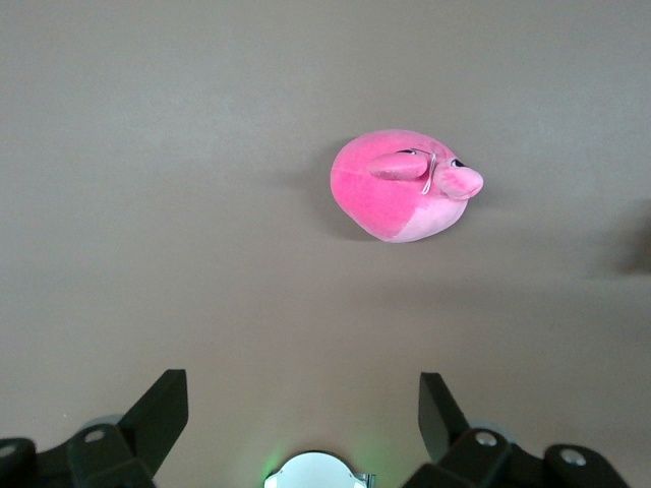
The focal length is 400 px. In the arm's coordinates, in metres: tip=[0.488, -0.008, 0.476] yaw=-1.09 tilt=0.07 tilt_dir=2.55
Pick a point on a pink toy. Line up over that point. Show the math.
Pink toy: at (399, 182)
Spot straight below the gripper: (339, 252)
Offset right in the picture: about 0.076 m
Offset up in the picture: about 0.102 m
Picture right, in the arm's axes = (cos(yaw), sin(yaw)) = (cos(-1.09), sin(-1.09)) = (0.462, -0.887)
Picture up, in the arm's axes = (-sin(yaw), cos(yaw)) = (0.887, 0.462)
Move = offset right * picture right + offset up * picture up = 0.076 * (0.462, -0.887) + 0.102 * (0.887, 0.462) = (0.126, -0.020) m
New position = tip + move = (0.488, -0.008) + (0.126, -0.020) = (0.614, -0.028) m
Length of the move = sqrt(0.126^2 + (-0.020)^2) = 0.128 m
Already lined up (within 0.02 m)? 0.128 >= 0.02, so no
